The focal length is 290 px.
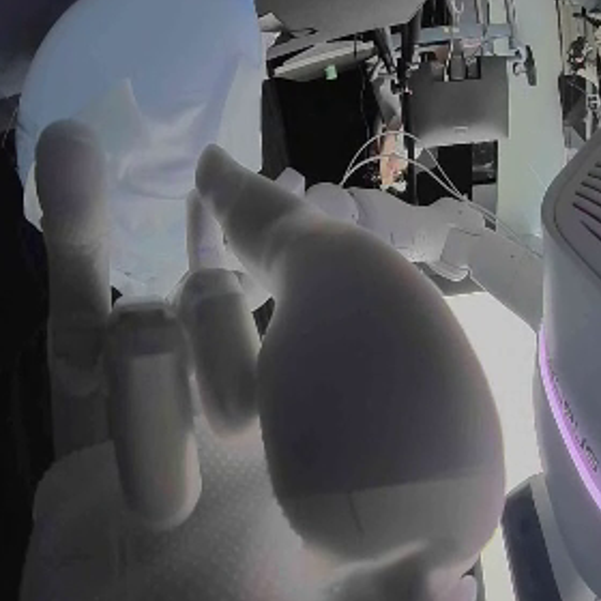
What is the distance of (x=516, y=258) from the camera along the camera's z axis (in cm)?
44.9

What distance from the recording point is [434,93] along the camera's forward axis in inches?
46.72

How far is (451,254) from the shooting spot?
1.698 ft

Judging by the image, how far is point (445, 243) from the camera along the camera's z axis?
0.52 m

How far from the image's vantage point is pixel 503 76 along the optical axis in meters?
1.06

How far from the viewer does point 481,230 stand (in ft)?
1.61

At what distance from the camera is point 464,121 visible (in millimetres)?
1192

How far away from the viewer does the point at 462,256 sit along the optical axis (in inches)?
19.98

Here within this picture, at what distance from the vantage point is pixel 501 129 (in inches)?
45.55
